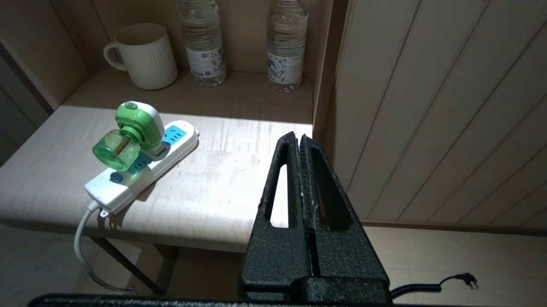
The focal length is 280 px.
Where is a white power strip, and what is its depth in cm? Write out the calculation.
Pixel: (114, 188)
Opposite edges: (97, 201), (194, 130)
Size in the image = √((194 − 97)² + (201 − 130)²) = 120 px
Real size ≈ 16.8 cm
Depth = focal length × real size ÷ size in the image = 280 × 16.8 ÷ 120 = 39.2 cm
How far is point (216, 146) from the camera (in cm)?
46.8
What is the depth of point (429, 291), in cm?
112.2
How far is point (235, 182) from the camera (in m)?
0.416
